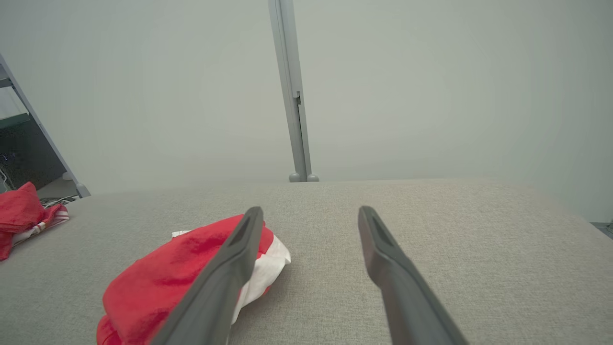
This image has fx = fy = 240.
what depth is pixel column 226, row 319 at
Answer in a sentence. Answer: The photo places pixel column 226, row 319 at a depth of 6.7 centimetres.
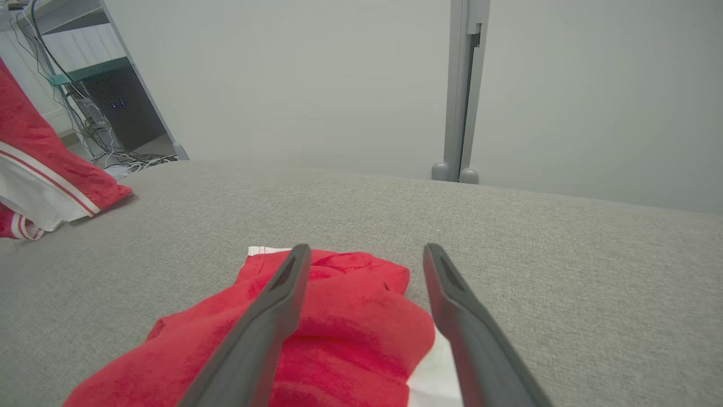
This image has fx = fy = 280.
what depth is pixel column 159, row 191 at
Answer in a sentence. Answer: The photo places pixel column 159, row 191 at a depth of 41.5 centimetres.
